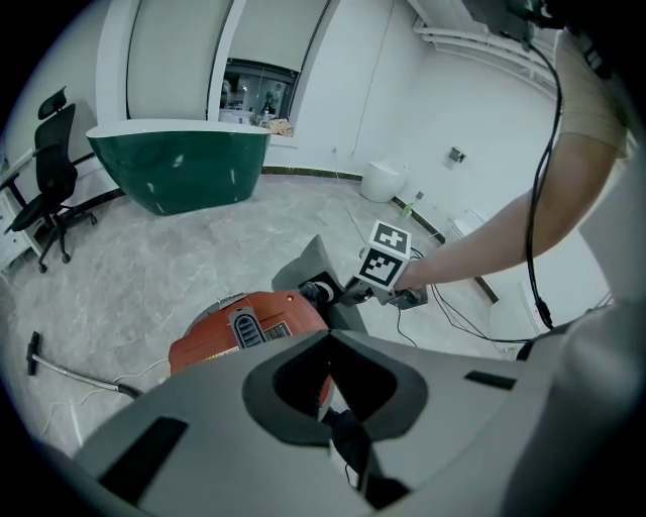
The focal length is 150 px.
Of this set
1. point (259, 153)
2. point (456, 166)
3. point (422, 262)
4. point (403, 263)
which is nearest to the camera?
point (403, 263)

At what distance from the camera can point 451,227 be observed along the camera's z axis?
1130 millimetres

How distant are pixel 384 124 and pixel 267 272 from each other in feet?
8.069

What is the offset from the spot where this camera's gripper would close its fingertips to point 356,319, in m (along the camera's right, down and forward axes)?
(0.060, 0.089, 0.223)

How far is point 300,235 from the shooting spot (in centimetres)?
102.9

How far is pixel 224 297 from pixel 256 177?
3.040 feet

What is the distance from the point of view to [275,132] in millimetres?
1275

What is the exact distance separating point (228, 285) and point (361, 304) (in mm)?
695

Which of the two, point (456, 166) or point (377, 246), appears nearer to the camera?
point (377, 246)

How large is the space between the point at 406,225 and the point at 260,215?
163.2cm

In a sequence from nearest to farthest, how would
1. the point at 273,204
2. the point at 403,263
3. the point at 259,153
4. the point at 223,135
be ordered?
the point at 403,263, the point at 223,135, the point at 259,153, the point at 273,204

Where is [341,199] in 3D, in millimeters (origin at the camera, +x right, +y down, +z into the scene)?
(163, -648, 1632)

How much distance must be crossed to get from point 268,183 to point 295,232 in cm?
78.1

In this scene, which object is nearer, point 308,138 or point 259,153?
point 259,153

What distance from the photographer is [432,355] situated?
6.6 cm

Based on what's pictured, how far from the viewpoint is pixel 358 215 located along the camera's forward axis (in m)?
1.496

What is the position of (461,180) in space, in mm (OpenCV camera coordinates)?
(1657, -953, 1394)

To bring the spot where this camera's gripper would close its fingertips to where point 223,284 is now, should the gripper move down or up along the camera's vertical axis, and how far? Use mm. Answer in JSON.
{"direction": "down", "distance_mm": 74}

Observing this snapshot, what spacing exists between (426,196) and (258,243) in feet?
7.016

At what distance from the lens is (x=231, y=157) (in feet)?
2.451

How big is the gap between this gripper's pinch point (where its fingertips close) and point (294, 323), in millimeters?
113

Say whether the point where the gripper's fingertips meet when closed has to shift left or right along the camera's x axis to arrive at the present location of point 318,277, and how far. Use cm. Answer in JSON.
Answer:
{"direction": "left", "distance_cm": 2.8}

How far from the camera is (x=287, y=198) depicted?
4.274 ft

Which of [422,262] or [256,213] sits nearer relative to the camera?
[422,262]

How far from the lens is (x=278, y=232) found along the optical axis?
97.9cm

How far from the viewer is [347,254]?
1052 millimetres

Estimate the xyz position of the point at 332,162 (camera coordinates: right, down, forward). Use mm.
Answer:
(75, -1295, 1870)
